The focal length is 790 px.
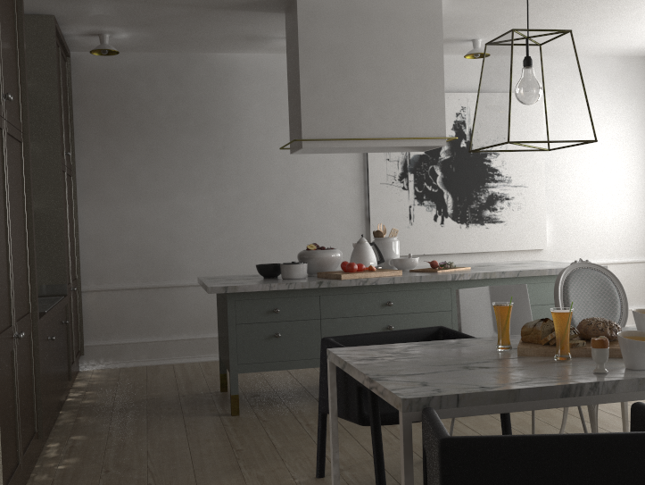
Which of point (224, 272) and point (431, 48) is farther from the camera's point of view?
point (224, 272)

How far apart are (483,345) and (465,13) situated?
3.03m

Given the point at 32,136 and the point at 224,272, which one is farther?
the point at 224,272

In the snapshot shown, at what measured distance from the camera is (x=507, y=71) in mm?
2496

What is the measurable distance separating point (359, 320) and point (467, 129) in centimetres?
267

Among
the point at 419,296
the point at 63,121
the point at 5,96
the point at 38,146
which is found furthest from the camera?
the point at 63,121

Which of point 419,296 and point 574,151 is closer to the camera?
point 419,296

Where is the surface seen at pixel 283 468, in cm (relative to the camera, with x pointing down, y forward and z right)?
(97, 337, -17)

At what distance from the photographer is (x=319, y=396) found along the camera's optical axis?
3.16 m

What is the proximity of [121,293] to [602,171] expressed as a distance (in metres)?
4.16

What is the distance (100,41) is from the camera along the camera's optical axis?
17.7ft

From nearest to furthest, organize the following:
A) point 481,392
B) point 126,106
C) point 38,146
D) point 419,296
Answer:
point 481,392
point 419,296
point 38,146
point 126,106

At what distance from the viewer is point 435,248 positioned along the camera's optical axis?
649cm

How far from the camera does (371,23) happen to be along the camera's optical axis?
4737 mm

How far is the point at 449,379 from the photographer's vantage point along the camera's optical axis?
7.46 ft

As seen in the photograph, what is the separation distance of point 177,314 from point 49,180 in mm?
1639

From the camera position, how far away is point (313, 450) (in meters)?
3.62

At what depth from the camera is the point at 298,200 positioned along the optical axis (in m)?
6.28

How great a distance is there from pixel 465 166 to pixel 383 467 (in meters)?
4.18

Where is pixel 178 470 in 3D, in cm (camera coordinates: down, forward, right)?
(98, 340, -62)

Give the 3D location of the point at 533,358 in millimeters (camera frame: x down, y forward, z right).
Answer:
(374, 2549, 678)

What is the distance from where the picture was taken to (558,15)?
536cm

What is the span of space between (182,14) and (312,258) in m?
1.76
